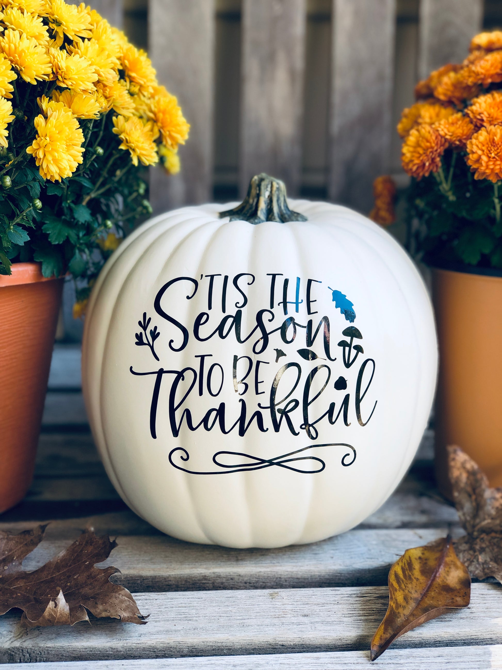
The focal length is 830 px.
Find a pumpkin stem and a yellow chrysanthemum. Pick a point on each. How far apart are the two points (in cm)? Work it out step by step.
Pumpkin stem: at (264, 203), depth ≈ 64.7 cm
Yellow chrysanthemum: at (57, 143), depth ≈ 55.8 cm
Offset in the image plane ≈ 14.3 cm
Depth offset = 64.7 - 55.8 = 8.9 cm
Distance = √(offset in the image plane² + depth offset²) = √(14.3² + 8.9²) = 16.8 cm
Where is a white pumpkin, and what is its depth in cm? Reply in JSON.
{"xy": [259, 370], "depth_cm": 56.5}
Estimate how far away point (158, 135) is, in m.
0.669
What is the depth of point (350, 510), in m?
0.608
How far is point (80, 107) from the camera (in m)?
0.578
